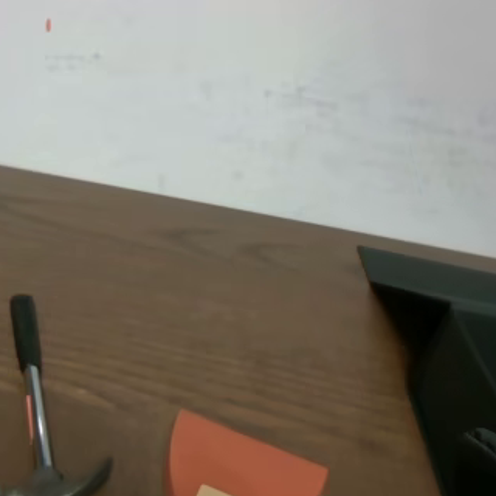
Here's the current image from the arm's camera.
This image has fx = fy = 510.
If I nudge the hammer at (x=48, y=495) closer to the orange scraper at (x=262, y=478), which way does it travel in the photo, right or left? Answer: right
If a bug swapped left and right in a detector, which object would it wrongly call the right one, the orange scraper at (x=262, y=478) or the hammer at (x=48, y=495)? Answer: the hammer
